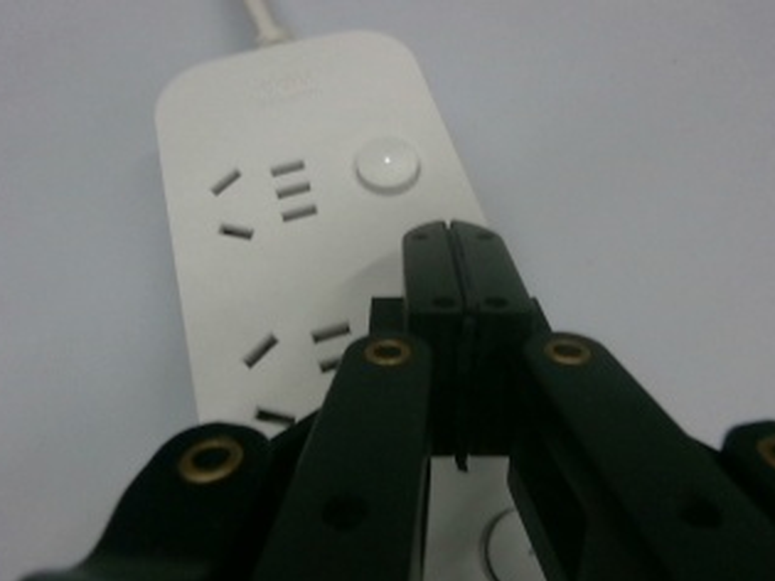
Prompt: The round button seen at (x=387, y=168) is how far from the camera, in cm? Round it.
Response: 12 centimetres

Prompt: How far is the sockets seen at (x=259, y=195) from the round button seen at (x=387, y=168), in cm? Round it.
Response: 3 centimetres

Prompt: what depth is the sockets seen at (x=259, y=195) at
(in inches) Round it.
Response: 5 inches

